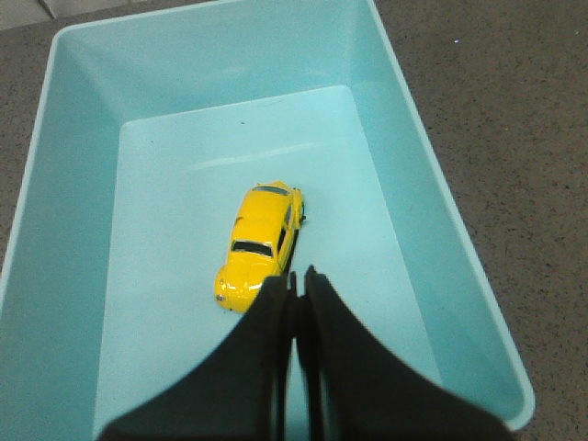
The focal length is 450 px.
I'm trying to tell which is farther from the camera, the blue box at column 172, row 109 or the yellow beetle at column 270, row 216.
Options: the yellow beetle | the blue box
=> the blue box
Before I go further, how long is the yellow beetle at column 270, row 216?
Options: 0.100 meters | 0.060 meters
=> 0.100 meters
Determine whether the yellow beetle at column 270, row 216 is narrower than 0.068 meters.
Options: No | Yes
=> Yes
